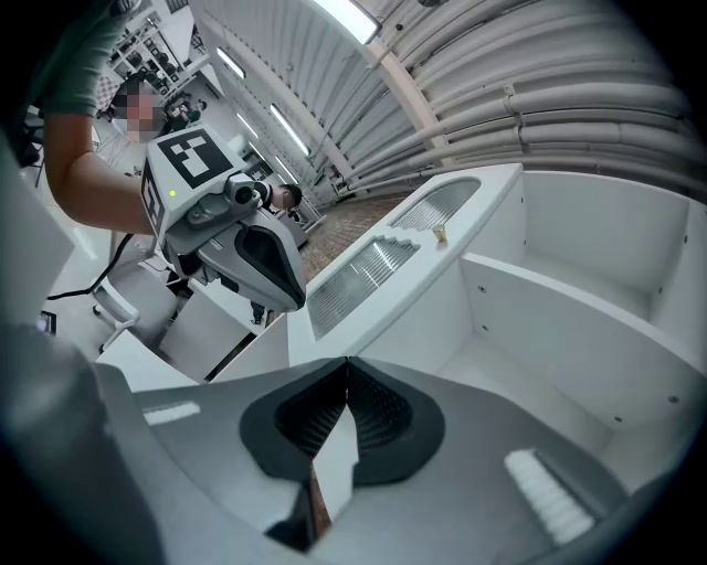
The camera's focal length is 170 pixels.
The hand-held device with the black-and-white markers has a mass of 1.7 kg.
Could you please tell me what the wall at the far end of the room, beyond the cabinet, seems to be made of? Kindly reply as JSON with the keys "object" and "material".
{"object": "far wall", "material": "brick"}

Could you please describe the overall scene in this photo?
This is a wide-angle view from a gripper in an indoor workspace, facing a white cabinet with open compartments and ribbed, see-through door panels. Another hand-held gripper device with black-and-white square markers is on the left, next to a person's arm. Pipes and lights run along the ceiling, and other people and furniture are visible in the background.

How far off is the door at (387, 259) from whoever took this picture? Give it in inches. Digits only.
13.1

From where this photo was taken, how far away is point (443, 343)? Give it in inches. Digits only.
11.5

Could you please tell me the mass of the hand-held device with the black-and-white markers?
1.7 kg

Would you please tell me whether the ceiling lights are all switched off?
No, they are on.

